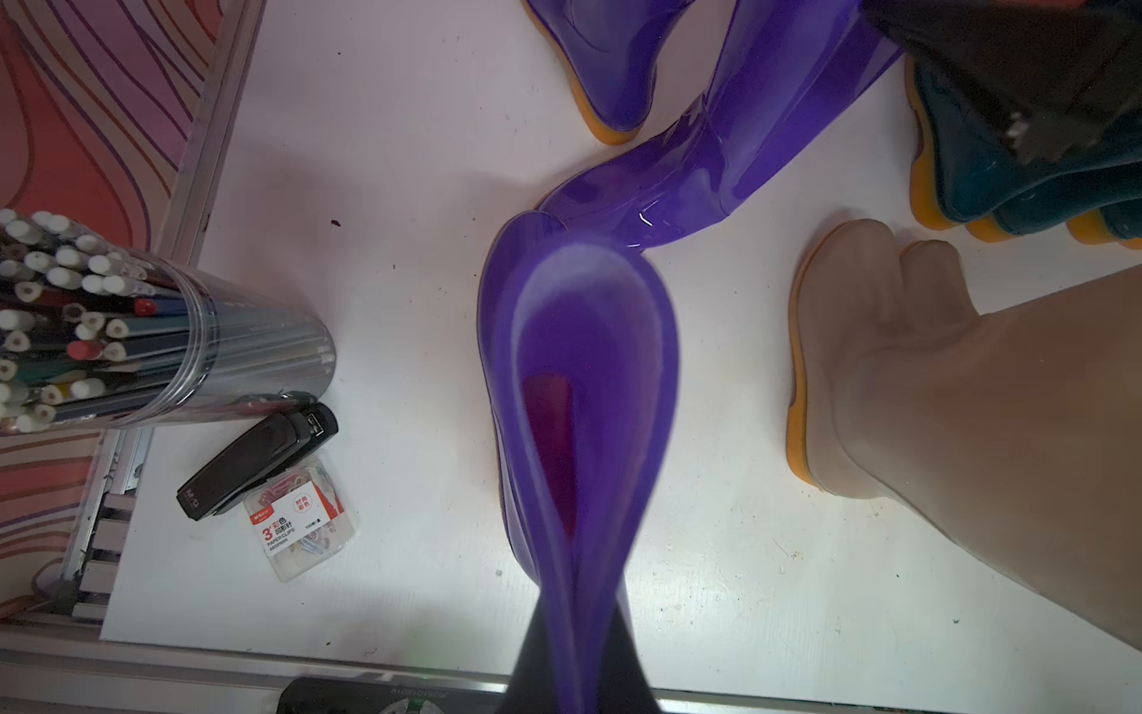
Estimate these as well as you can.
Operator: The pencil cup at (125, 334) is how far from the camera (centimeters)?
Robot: Its depth is about 15.9 cm.
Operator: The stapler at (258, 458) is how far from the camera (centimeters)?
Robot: Its depth is about 28.4 cm.
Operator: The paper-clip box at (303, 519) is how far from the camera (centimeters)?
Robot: Its depth is about 30.1 cm.
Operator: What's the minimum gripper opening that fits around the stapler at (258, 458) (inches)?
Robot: 1.4 in
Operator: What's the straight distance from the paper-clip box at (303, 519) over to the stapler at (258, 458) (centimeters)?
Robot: I'd say 5.4 cm.
